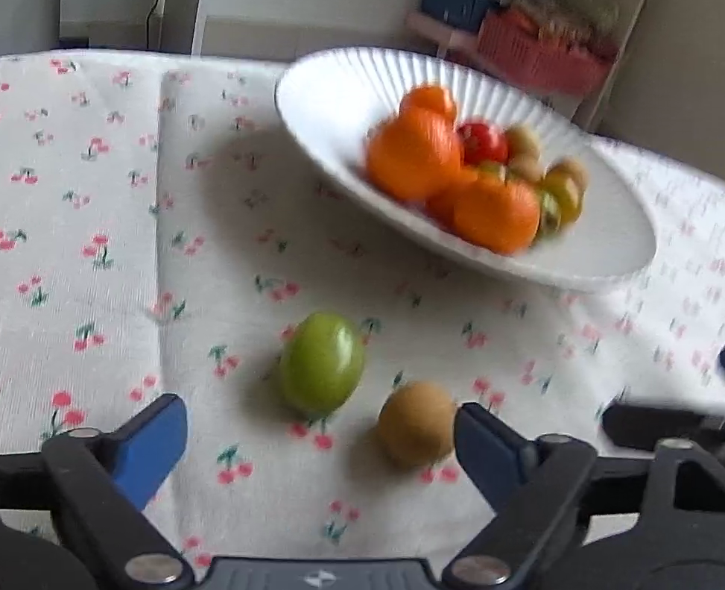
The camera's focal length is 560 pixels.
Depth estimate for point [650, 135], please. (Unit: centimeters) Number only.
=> 118.9
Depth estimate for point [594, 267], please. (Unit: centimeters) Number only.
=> 23.9
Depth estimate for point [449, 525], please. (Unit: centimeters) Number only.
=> 16.5
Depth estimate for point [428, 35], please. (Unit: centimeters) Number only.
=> 126.8
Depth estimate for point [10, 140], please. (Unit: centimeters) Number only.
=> 23.7
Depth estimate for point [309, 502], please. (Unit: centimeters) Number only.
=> 15.8
